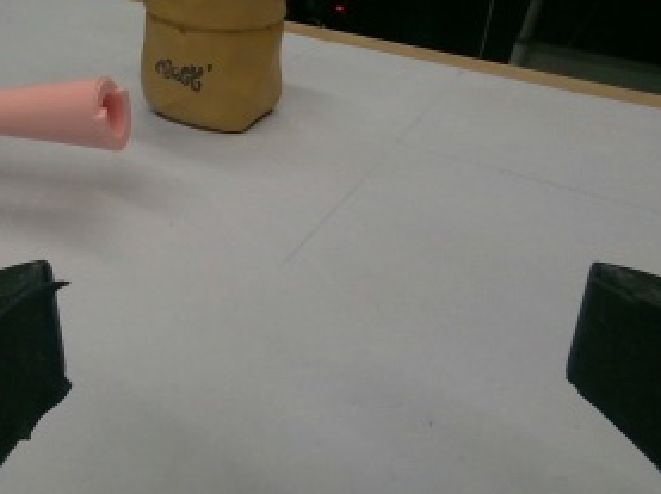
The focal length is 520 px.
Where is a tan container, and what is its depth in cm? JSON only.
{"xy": [213, 17], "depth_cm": 26.3}
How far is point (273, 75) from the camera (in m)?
0.302
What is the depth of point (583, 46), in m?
1.436
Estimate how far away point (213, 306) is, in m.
0.192
